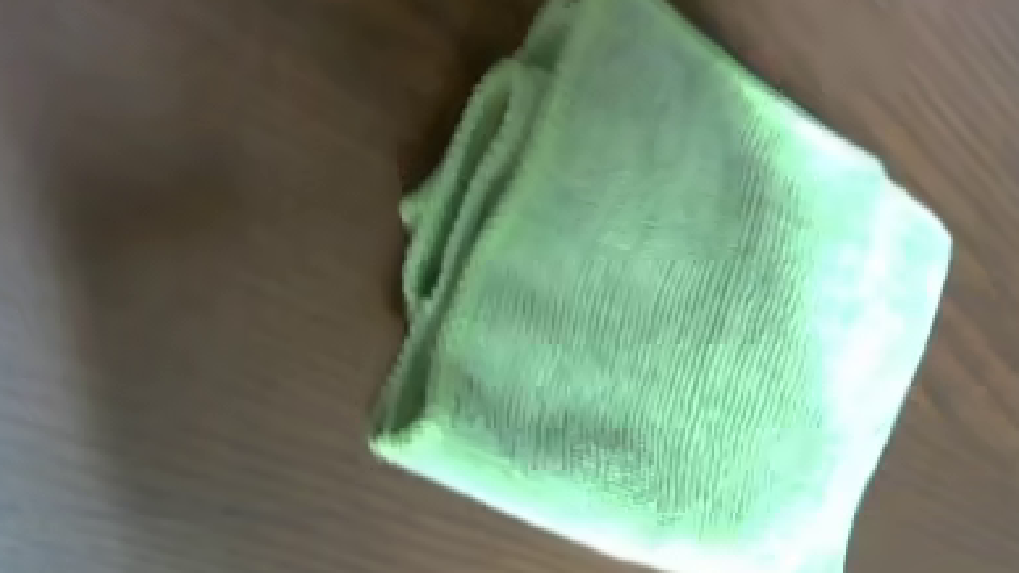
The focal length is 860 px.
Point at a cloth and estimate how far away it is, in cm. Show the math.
Pixel: (663, 374)
Edges: (575, 539), (737, 64)
Apparent span = √((737 - 575)² + (539 - 64)²) = 502 px
Actual span ≈ 10.9 cm
Depth = focal length · actual span / apparent span = 860 · 10.9 / 502 = 18.7 cm
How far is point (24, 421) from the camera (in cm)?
15.6
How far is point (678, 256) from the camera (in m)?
0.180
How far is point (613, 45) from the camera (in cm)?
17.1
